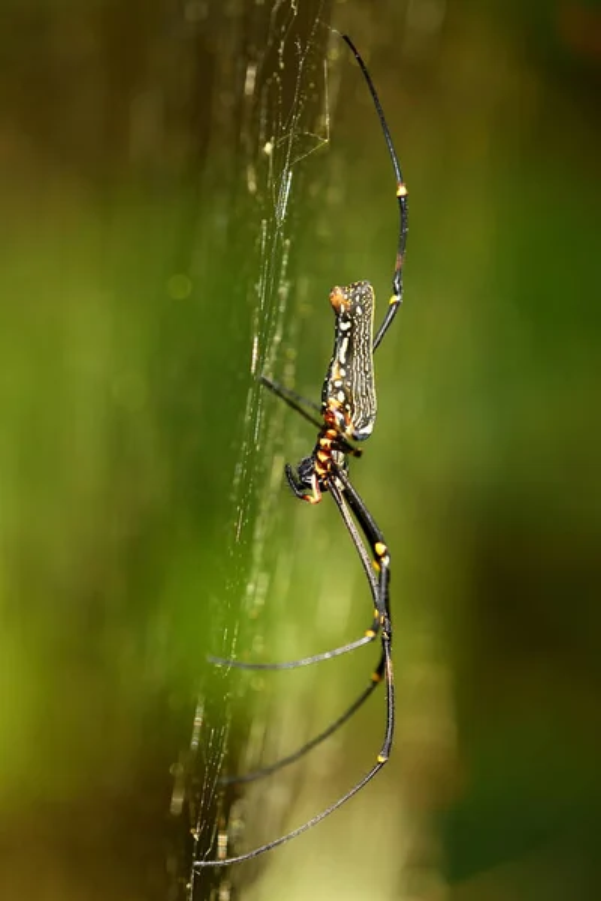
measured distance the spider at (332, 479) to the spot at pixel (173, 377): 9 cm
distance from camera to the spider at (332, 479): 28 cm
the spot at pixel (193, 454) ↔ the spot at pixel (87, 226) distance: 7 cm
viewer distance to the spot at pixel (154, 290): 36 cm
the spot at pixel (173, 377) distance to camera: 36 cm
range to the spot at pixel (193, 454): 36 cm
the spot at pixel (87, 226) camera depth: 37 cm
